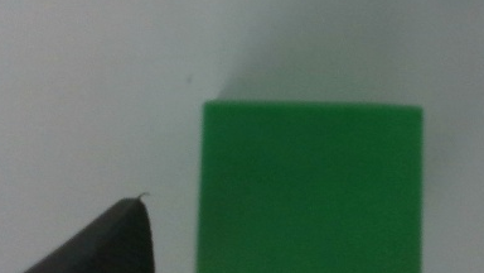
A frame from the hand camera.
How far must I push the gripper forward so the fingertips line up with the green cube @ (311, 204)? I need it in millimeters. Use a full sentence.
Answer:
The forward distance from the fingertips along the approach axis to the green cube @ (311, 204) is 12mm.
